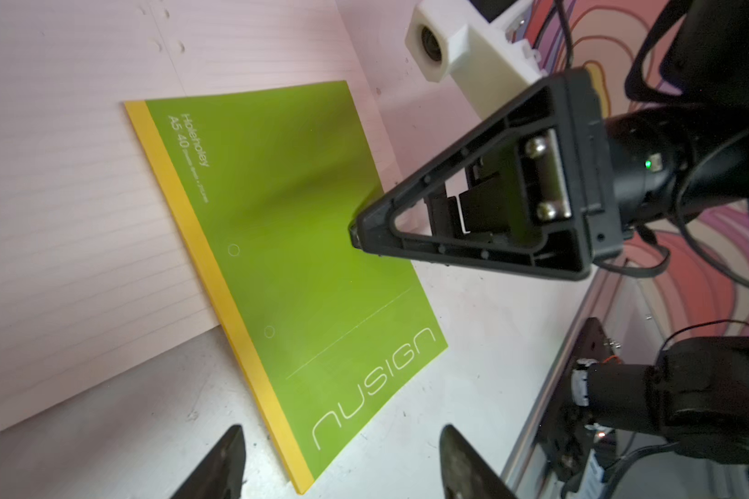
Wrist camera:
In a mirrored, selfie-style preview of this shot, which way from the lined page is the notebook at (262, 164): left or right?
left
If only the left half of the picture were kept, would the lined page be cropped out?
no
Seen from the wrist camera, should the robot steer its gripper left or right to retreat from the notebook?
right
